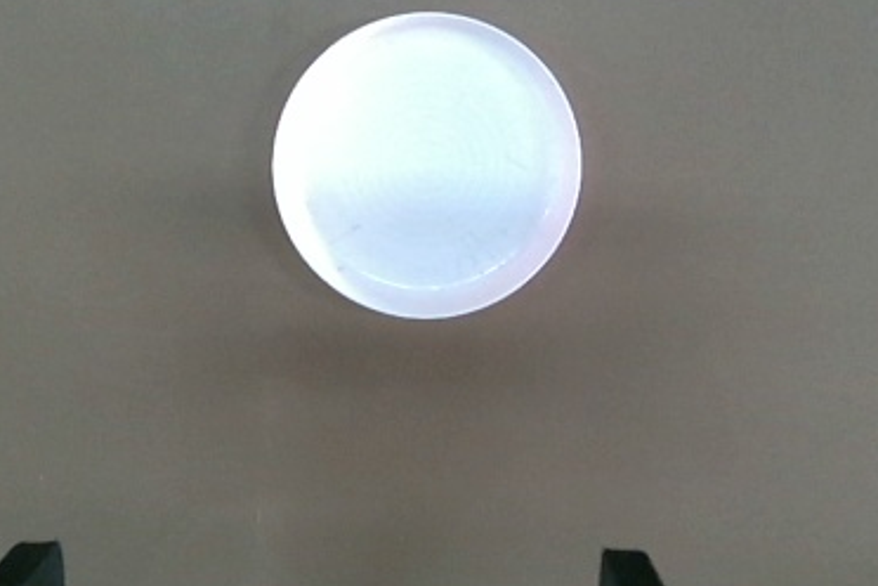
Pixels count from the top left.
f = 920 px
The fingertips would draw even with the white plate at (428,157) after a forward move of 40.7 cm.
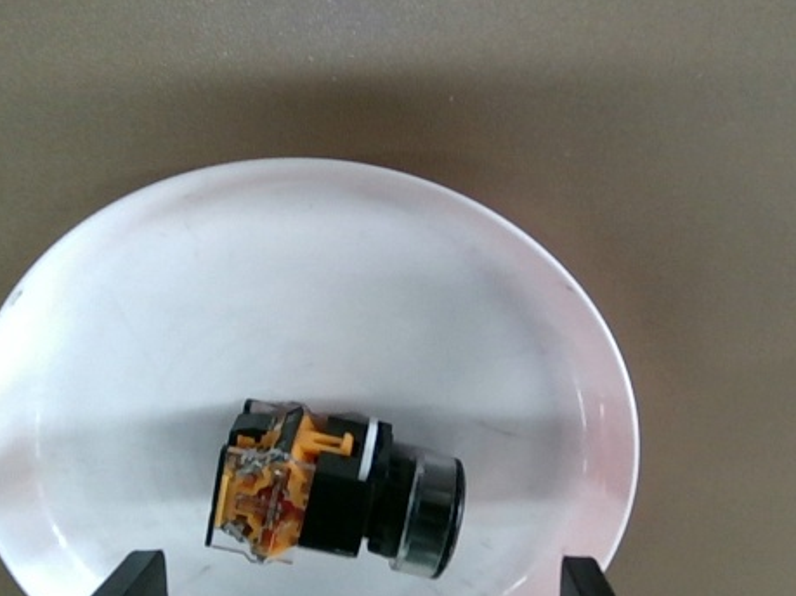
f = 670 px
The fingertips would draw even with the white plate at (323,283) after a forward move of 2.7 cm.
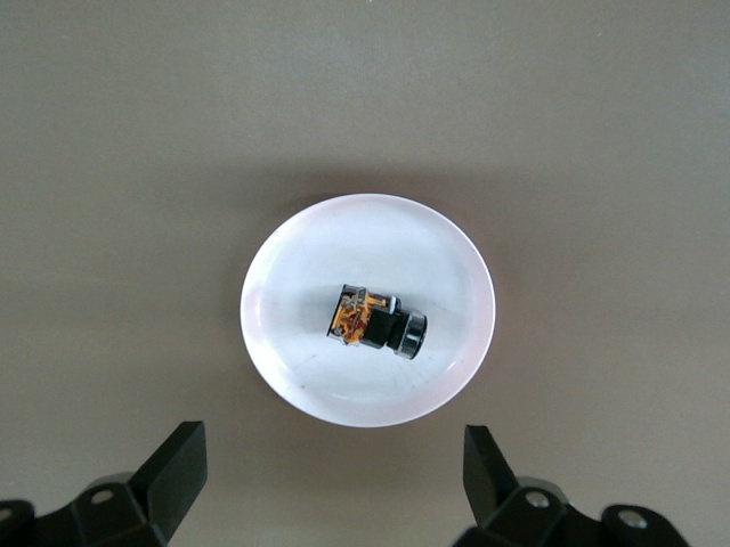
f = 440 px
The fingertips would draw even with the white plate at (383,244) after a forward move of 16.4 cm.
